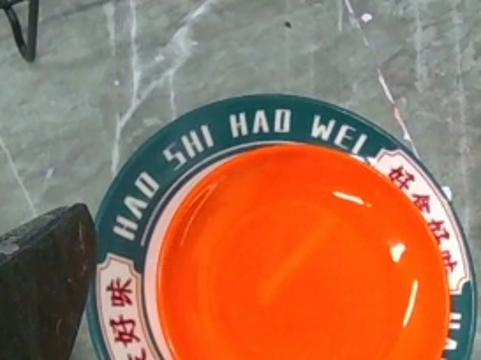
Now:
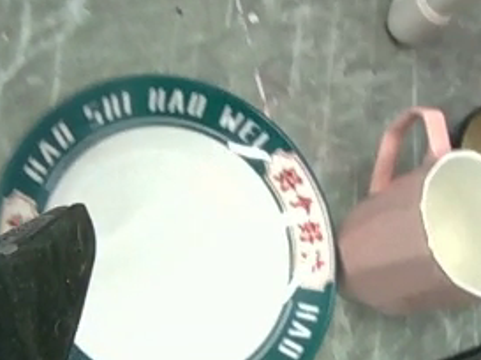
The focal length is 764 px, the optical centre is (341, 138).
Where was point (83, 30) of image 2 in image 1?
[193, 62]
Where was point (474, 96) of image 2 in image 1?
out of view
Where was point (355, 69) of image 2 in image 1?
out of view
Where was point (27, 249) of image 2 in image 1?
on the gripper
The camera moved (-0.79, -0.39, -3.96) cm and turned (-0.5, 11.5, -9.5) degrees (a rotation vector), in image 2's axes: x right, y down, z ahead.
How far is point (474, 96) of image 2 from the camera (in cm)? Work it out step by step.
Match in image 1: out of view, so can't triangulate
Depth ~ 62.4 cm
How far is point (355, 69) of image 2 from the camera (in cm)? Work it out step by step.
Match in image 1: out of view, so can't triangulate
Depth ~ 56.1 cm
